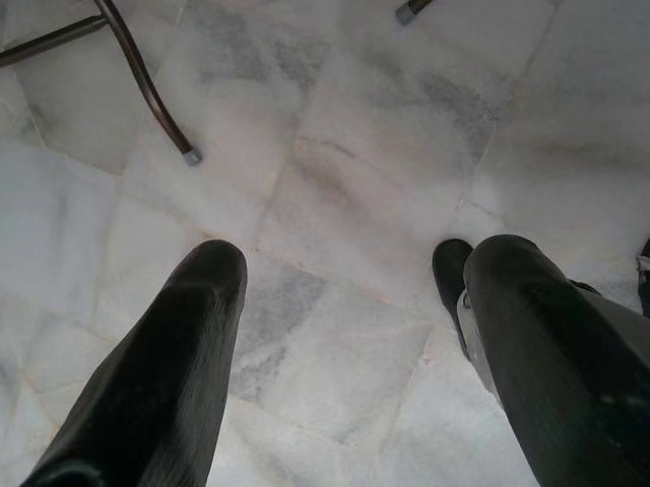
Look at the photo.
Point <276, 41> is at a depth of 0.618 metres.
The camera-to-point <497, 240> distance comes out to 0.097 metres.
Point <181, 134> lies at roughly 0.610 metres from the camera.
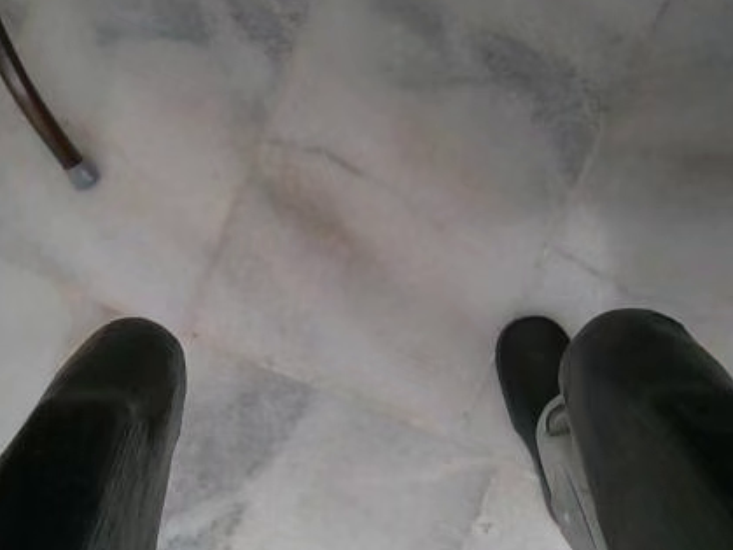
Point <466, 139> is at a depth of 0.611 metres.
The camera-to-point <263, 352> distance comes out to 0.623 metres.
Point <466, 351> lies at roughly 0.606 metres from the camera.
